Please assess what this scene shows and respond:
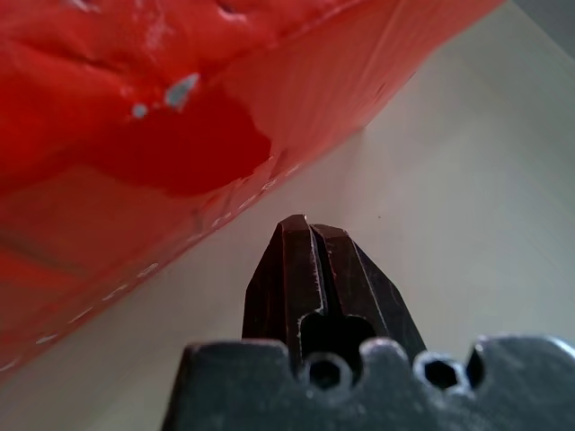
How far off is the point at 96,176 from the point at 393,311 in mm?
54

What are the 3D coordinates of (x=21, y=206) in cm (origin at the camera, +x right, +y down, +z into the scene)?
(-2.9, -0.1, 4.0)

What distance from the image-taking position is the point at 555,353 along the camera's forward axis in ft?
0.163

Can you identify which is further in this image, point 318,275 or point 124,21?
point 318,275

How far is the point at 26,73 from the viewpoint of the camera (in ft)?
0.116

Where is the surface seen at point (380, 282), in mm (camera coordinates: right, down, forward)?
(20, 14, 72)

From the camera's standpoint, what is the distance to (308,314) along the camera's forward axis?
0.202ft

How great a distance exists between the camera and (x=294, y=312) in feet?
0.203

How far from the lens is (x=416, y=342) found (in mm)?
61

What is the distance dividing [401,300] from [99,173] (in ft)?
0.185

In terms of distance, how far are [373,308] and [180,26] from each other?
0.054 metres

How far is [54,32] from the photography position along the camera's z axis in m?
0.037

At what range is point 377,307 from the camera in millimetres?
65

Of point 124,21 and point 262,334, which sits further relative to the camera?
point 262,334

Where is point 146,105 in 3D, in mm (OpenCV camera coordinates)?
(-16, -13, 41)

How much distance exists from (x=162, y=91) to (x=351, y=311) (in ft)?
0.154

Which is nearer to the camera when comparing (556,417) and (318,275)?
(556,417)

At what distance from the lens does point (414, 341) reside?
0.061 m

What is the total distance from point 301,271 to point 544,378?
4.0cm

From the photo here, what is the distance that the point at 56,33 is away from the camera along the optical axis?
1.44 inches
